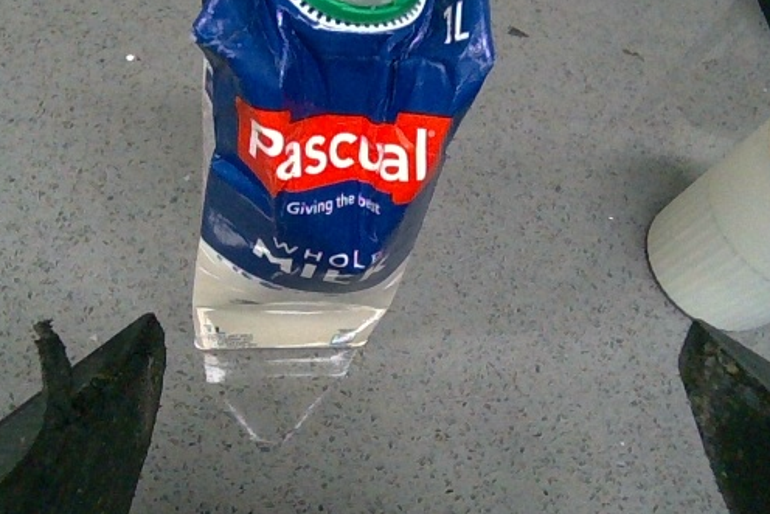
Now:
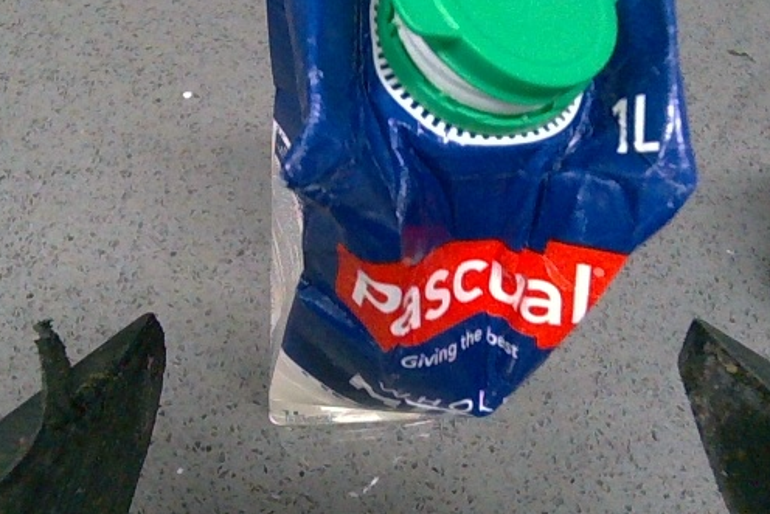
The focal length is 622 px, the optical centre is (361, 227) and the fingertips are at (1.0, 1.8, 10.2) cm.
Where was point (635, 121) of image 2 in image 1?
[456, 20]
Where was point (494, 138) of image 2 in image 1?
[354, 26]
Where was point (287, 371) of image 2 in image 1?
[206, 263]
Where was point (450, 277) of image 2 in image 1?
[327, 143]
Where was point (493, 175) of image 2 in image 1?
[355, 57]
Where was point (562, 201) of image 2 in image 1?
[406, 80]
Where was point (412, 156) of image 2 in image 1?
[293, 35]
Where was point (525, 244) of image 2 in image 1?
[382, 119]
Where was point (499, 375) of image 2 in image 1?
[368, 233]
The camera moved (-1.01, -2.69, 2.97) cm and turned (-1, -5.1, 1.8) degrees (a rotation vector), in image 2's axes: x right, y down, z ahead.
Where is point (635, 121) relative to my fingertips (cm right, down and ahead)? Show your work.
Same point in image 1: (456, 20)
Lens distortion: small
With the camera's turn undone = (456, 20) rotated by (1, 5.1, -1.8) degrees = (507, 0)
Shift in x = 507 - 635 = -128 px
Pixels from centre = 507 - 361 = 146 px
Depth = (focal length · move right - pixels from centre · move ahead) / shift = (622 · (-1.01) - 146 · 2.97) / (-128) = (-628.22 - 433.62) / (-128) = -1061.84 / (-128) = 8.3 cm
Right of the camera = (x - centre x) · depth / focal length = (635 - 361) · 8.3 / 622 = 3.7 cm
Down from the camera = (y - centre y) · depth / focal length = (121 - 227) · 8.3 / 622 = -1.4 cm
From the fingertips = (right, down, depth) - fingertips = (3.7, -1.4, 8.3) - (1.0, 1.8, 10.2) = (2.7, -3.2, -1.9) cm
Would the fingertips close on that exact spot? no
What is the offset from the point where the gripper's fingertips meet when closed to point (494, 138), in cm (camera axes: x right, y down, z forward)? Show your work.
Same point in image 1: (354, 26)
Lens distortion: small
With the camera's turn undone = (354, 26) rotated by (1, 5.1, -1.8) degrees = (403, 13)
Shift in y = 13 - 138 = -125 px
Pixels from centre = 13 - 227 = -214 px
Depth = (focal length · move down - pixels from centre · move ahead) / shift = (622 · (-2.69) - (-214) · 2.97) / (-125) = (-1673.18 - (-635.58)) / (-125) = -1037.6 / (-125) = 8.3 cm
Right of the camera = (x - centre x) · depth / focal length = (494 - 361) · 8.3 / 622 = 1.8 cm
Down from the camera = (y - centre y) · depth / focal length = (138 - 227) · 8.3 / 622 = -1.2 cm
From the fingertips = (right, down, depth) - fingertips = (1.8, -1.2, 8.3) - (1.0, 1.8, 10.2) = (0.8, -3.0, -1.9) cm
Would the fingertips close on that exact spot? no
